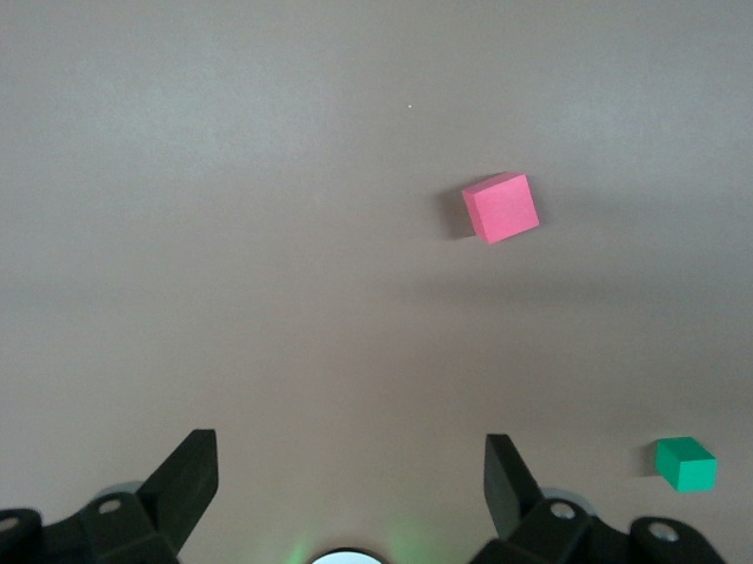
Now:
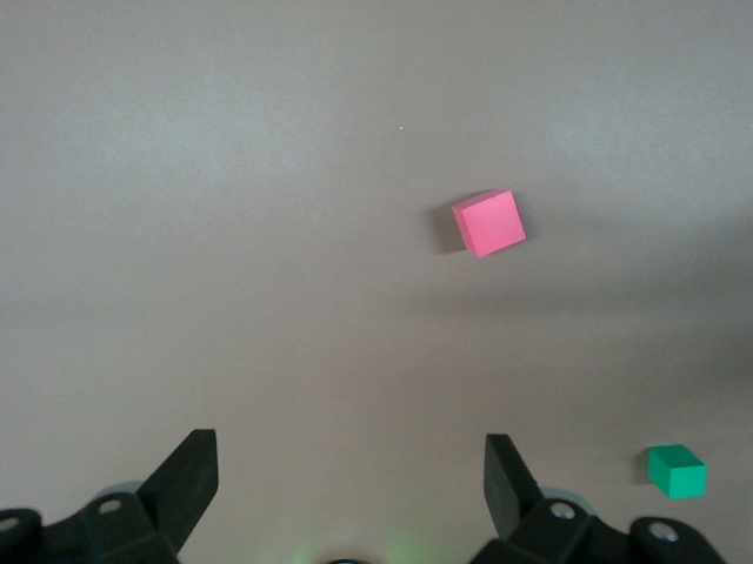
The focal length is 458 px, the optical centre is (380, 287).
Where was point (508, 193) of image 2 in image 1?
[522, 176]
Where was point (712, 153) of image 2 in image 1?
[738, 135]
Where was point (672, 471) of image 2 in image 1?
[681, 464]
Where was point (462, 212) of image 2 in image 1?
[473, 196]
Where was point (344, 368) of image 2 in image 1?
[347, 356]
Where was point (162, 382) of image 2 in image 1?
[161, 369]
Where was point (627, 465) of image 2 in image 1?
[635, 457]
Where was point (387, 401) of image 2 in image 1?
[391, 390]
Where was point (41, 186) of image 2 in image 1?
[31, 164]
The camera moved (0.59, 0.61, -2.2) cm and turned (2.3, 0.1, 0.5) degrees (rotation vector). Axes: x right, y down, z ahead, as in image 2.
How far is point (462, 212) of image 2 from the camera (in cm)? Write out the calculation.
In image 1: (473, 196)
Lens distortion: small
Without the rotation = (473, 196) rotated by (-2.3, -0.1, -0.5) degrees = (471, 214)
Disparity in x = 471 - 462 = 9 px, too small to triangulate
Depth by eye ≈ 51.3 cm
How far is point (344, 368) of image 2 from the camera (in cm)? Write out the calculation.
In image 1: (347, 356)
Lens distortion: small
Without the rotation = (347, 356) rotated by (-2.3, -0.1, -0.5) degrees = (347, 375)
Disparity in y = 375 - 368 = 7 px, too small to triangulate
Depth by eye ≈ 61.8 cm
